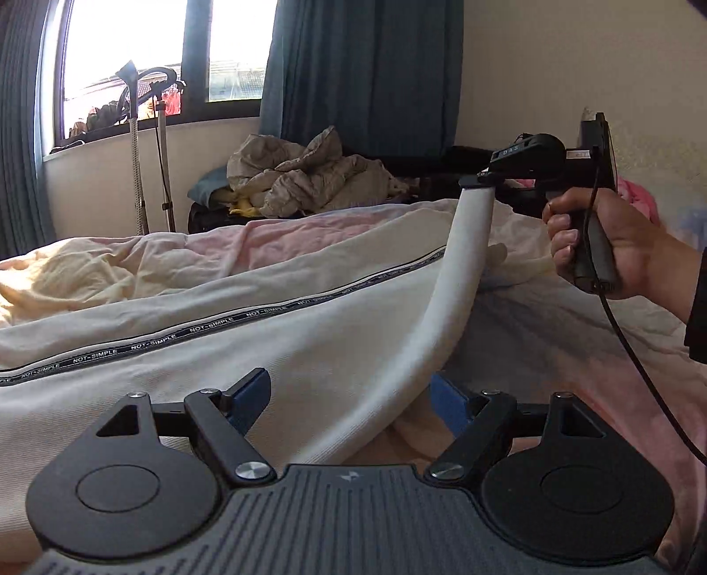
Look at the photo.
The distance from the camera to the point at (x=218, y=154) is 1.44m.
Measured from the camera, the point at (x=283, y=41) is 1.21m away.
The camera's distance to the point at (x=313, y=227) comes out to 0.54m.
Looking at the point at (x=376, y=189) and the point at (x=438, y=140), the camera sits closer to the point at (x=376, y=189).
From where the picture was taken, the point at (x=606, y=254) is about 0.22m away.
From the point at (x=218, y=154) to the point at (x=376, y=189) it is 0.82m.
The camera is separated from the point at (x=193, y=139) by 1.36m.
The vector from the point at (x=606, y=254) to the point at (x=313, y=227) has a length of 0.44m.
